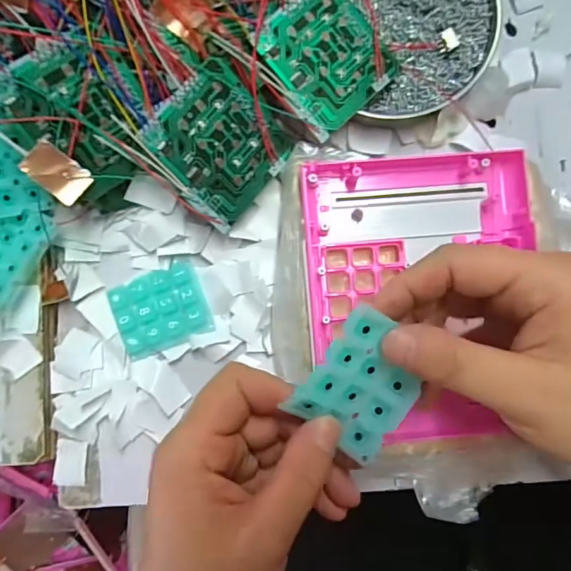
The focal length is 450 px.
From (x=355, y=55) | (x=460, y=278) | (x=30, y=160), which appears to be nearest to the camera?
(x=460, y=278)

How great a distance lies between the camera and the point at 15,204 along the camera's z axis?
0.911 ft

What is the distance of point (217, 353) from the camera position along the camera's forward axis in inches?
11.55

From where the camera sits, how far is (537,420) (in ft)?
0.519

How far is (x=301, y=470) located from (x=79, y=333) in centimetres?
19.1

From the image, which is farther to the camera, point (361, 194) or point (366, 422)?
point (361, 194)

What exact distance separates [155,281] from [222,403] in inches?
5.03

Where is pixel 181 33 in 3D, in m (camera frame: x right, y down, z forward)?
(-0.057, -0.138, 0.262)

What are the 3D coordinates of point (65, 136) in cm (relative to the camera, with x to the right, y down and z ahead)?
(-11.9, -8.0, 25.7)

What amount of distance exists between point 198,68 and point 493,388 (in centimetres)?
22.9

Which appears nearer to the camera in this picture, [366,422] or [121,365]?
[366,422]

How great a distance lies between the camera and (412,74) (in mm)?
304

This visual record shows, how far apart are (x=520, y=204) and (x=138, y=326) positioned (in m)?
0.246

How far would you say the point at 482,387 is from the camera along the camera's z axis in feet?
0.527

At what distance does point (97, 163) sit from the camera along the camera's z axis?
0.268m

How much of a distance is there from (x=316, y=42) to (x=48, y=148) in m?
0.164

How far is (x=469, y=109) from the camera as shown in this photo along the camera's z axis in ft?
1.008

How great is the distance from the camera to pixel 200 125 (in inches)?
10.67

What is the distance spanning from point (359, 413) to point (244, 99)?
195mm

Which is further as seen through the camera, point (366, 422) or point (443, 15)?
point (443, 15)

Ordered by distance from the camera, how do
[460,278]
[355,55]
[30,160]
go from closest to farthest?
[460,278] < [30,160] < [355,55]

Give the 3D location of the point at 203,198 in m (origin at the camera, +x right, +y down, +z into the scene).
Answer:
(-0.049, -0.051, 0.278)

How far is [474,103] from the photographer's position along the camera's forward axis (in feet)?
1.003
